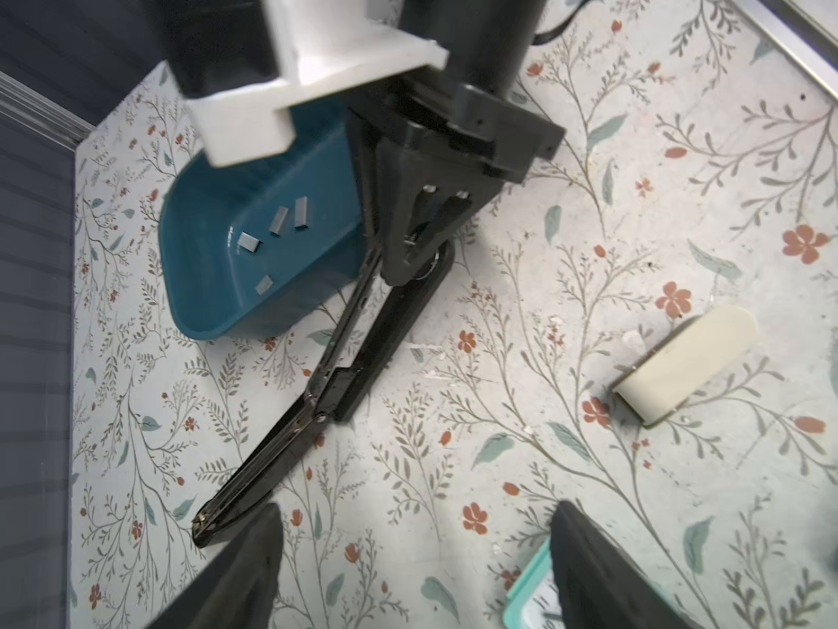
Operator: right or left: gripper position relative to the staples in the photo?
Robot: Right.
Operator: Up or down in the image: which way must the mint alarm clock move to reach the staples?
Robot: Up.
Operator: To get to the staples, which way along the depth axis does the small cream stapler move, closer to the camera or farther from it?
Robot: Farther.
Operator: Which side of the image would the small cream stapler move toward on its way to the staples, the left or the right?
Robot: Left.
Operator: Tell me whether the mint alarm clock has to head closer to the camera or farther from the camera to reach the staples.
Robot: Farther.
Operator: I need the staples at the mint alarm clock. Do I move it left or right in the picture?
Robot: Right.
